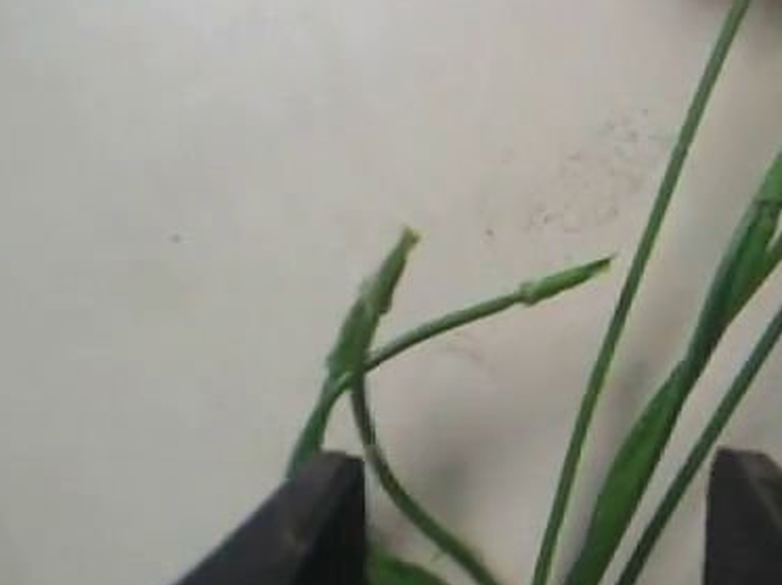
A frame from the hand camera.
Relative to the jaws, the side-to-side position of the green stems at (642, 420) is 2.2 cm to the right.
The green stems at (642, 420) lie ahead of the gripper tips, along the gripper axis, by 8.6 cm.
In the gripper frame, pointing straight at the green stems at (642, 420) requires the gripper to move down.
